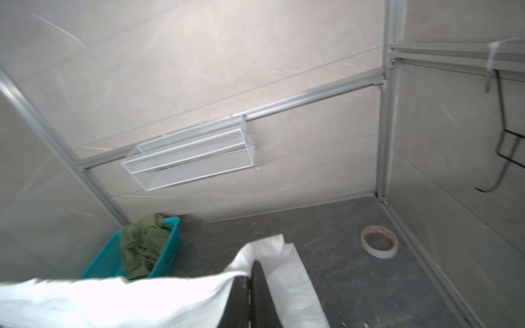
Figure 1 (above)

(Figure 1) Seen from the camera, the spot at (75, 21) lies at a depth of 52.7 cm.
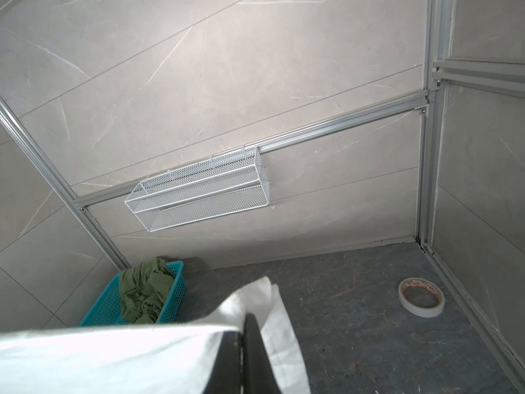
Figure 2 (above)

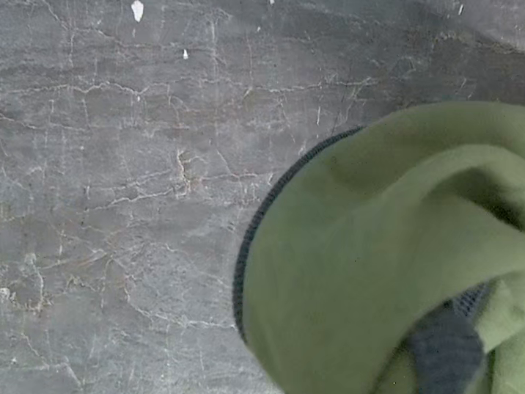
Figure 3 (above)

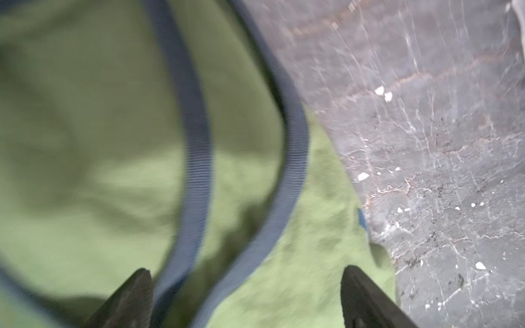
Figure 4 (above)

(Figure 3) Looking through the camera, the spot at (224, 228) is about 27.0 cm away.
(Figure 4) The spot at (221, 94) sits 13.4 cm from the camera.
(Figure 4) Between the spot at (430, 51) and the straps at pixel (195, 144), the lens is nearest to the straps at pixel (195, 144).
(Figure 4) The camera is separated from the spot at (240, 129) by 13.6 cm.
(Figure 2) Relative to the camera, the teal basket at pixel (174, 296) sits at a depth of 73.9 cm.
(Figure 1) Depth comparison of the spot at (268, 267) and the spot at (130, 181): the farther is the spot at (130, 181).
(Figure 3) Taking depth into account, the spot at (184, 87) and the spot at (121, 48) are 3.9 cm apart.
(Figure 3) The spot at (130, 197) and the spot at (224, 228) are 5.1 cm apart.
